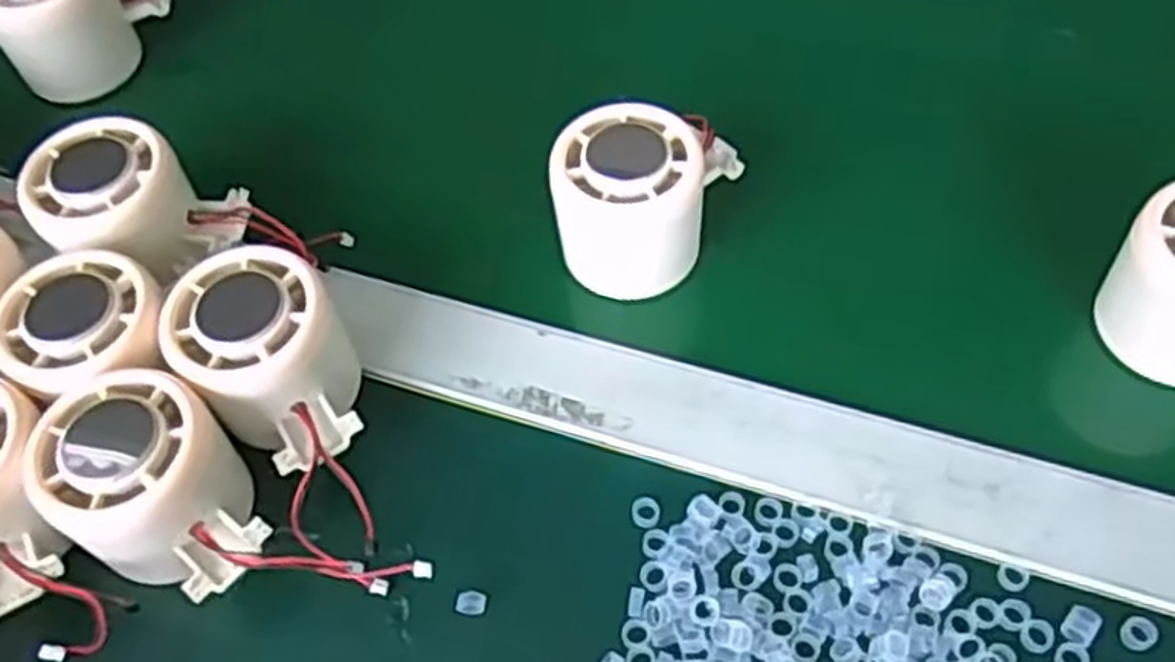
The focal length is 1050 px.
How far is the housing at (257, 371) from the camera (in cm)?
36.4
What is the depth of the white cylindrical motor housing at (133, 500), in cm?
34.3
